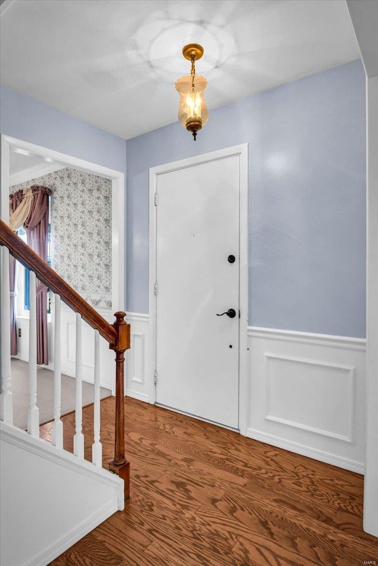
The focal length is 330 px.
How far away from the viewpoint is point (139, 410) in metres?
3.04

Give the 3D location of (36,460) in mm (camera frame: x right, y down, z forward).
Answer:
(-627, 729, 1364)

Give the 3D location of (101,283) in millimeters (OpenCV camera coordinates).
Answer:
(-1020, 10, 3859)

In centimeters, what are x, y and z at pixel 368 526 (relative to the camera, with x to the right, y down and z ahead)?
(88, 119, 162)

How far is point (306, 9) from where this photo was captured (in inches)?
66.8

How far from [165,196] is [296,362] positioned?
181cm

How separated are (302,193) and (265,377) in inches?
53.5

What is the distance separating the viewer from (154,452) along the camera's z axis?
2.32m

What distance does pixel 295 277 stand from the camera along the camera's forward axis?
2.36 meters

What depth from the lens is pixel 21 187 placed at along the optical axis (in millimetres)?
4785

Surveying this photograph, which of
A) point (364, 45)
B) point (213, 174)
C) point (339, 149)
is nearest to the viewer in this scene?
point (364, 45)

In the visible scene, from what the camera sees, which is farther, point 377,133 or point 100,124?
point 100,124

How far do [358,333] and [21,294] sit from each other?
15.0 ft

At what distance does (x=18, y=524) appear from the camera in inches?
51.7

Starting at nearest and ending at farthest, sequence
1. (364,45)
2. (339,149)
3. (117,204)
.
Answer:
1. (364,45)
2. (339,149)
3. (117,204)

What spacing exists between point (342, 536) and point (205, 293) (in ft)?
5.75

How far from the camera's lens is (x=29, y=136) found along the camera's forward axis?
8.50 ft

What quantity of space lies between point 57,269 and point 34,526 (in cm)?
342

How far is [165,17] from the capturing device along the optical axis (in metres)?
1.75

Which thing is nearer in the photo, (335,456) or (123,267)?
(335,456)

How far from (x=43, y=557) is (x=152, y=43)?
8.74ft

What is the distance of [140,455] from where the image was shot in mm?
2277
